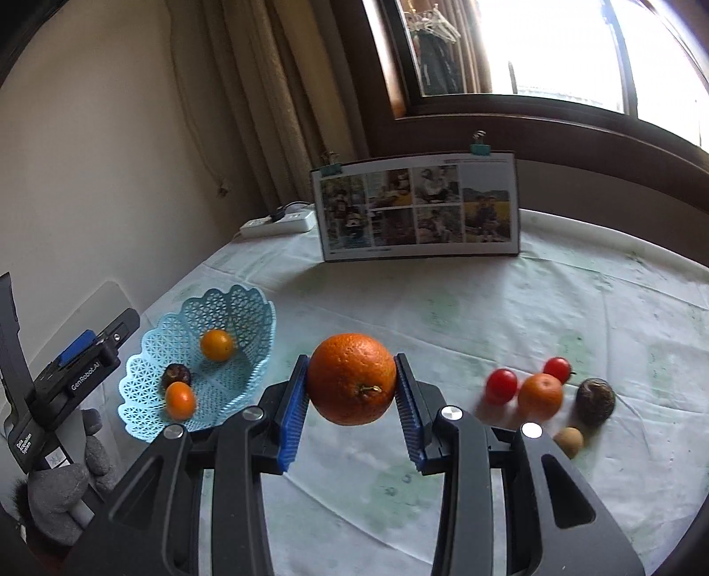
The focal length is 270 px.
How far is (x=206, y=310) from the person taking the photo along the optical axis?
1.071ft

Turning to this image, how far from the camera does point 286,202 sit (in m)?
0.900

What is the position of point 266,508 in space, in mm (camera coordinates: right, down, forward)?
(-66, 168, 155)

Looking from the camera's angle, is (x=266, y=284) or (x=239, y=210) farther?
(x=239, y=210)

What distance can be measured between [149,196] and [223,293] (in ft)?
2.013

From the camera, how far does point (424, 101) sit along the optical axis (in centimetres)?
68.2

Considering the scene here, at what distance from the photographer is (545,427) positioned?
0.509ft

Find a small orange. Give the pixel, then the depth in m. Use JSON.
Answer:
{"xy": [539, 395], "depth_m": 0.153}

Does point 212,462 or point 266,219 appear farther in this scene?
point 266,219

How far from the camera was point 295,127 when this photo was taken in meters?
0.674

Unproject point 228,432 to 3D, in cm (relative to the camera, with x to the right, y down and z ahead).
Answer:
(-3.5, 3.9, 6.4)

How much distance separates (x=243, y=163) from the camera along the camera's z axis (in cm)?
83.9

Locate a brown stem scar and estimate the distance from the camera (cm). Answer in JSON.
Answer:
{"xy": [367, 388], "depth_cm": 9.6}

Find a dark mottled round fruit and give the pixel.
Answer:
[596,399]

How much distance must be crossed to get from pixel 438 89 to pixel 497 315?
2.690 feet

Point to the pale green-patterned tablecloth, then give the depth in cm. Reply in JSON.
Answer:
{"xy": [443, 319], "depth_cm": 27.5}

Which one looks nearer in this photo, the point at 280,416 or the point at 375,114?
the point at 280,416

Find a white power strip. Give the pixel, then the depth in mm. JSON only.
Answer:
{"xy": [279, 224], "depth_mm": 550}

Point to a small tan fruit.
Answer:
(568,441)

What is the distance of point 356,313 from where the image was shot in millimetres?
316

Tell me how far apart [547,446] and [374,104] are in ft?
2.844

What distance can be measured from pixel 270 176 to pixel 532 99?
87.3 cm

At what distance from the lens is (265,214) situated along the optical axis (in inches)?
38.18
